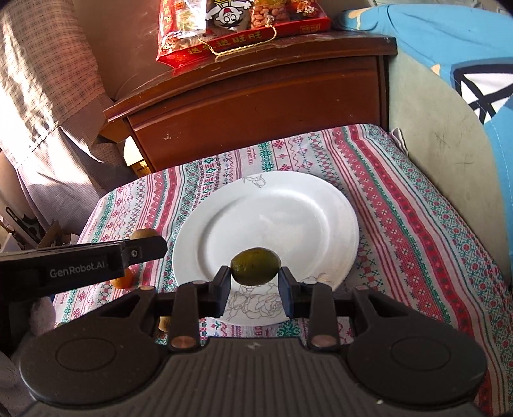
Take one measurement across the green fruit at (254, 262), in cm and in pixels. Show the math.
Actual size: about 2.3 cm
Edges: (252, 248), (259, 285)
Size in pixels = sqrt((259 - 252)^2 + (285 - 248)^2) = 38 px
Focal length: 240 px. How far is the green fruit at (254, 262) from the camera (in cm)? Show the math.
Depth = focal length * actual size / size in pixels = 240 * 2.3 / 38 = 14.5 cm
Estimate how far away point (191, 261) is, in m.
0.254
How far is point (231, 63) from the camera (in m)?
0.285
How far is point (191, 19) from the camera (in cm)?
37.9
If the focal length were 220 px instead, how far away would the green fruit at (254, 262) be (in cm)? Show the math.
Depth = focal length * actual size / size in pixels = 220 * 2.3 / 38 = 13.3 cm
